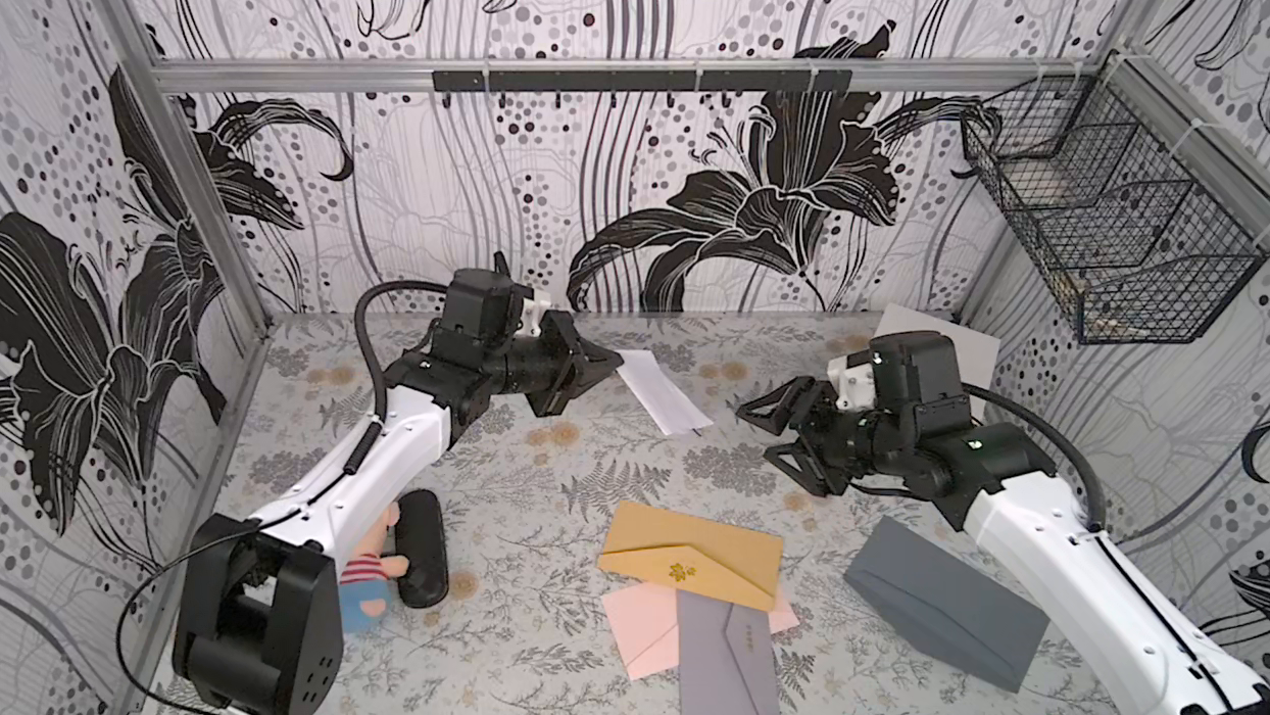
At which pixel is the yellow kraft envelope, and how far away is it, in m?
(665, 550), 0.958 m
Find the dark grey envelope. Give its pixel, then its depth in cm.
(948, 610), 90.5 cm
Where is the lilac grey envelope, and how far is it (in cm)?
(727, 652), 86.9 cm
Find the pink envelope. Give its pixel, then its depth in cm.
(644, 616), 91.2 cm
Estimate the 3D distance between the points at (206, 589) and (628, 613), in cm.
55.3
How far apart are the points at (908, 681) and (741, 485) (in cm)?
30.6
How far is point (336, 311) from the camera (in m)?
1.268
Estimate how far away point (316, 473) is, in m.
0.533
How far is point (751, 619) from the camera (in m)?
0.896
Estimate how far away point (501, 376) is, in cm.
71.6
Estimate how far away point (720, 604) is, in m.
0.902
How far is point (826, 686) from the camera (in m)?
0.860
